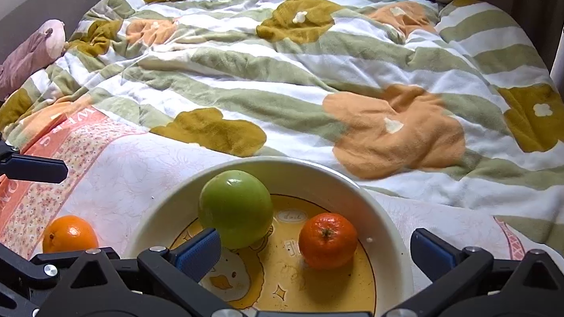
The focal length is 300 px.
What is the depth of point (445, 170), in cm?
48.1
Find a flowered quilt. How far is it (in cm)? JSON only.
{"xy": [427, 102], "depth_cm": 57.2}
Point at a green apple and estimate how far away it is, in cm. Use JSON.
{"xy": [234, 202], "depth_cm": 18.8}
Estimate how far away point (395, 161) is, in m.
0.495
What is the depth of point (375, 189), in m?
0.470
